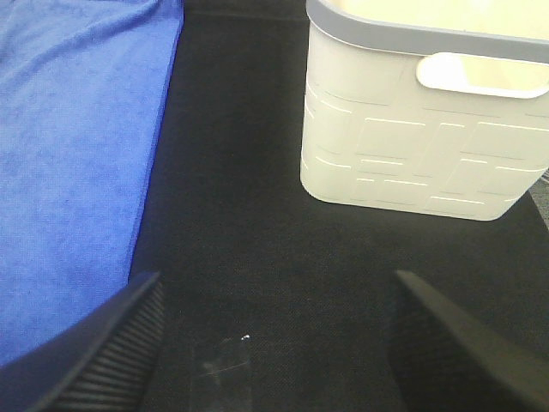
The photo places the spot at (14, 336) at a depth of 0.34 metres.
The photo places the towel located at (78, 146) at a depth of 0.47 metres.
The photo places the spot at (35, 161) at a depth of 0.45 metres.
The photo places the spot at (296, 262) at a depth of 0.40 metres.
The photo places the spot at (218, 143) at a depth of 0.49 metres.
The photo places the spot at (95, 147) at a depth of 0.47 metres.
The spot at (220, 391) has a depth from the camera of 0.33 metres.
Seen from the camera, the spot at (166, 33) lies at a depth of 0.62 metres.
